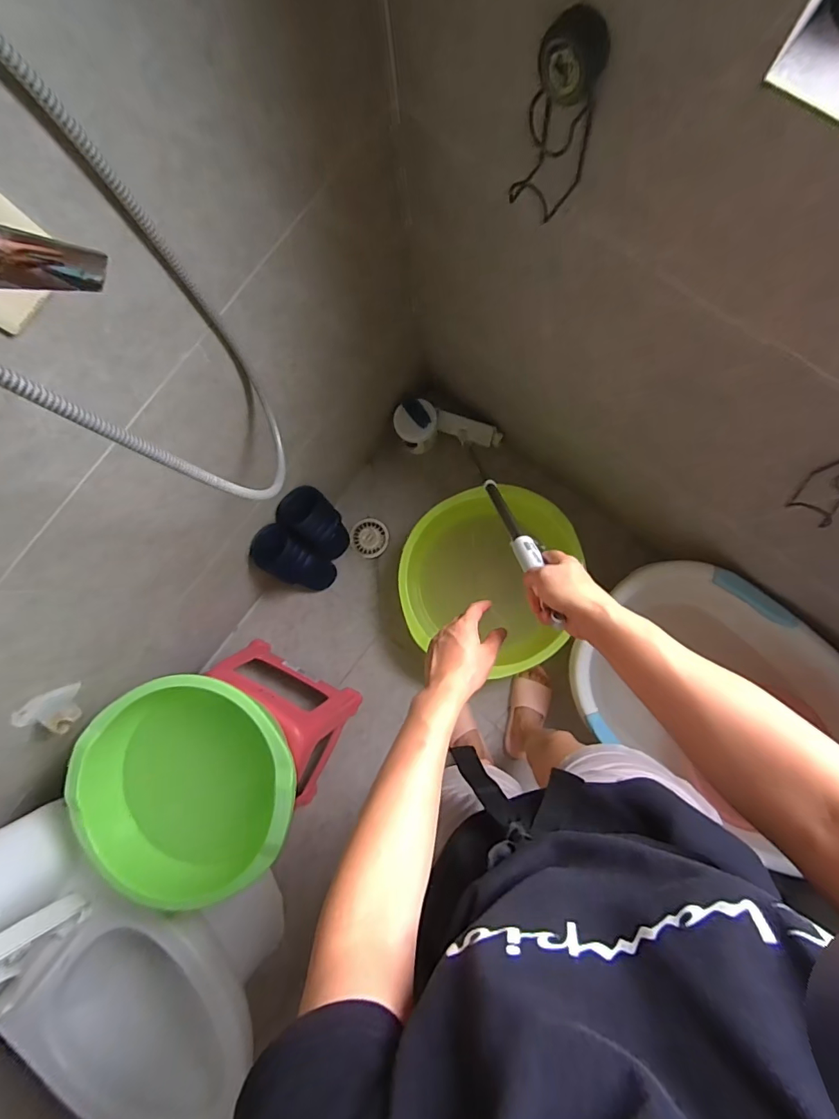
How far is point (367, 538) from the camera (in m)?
1.362
